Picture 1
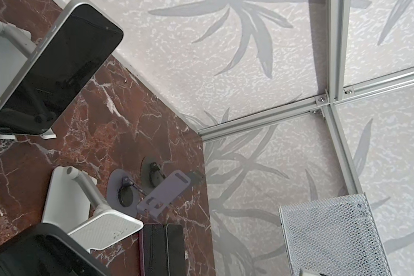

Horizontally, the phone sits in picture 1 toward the left.
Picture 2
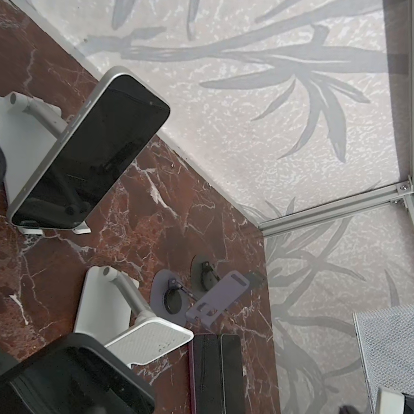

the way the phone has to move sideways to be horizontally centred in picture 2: right.
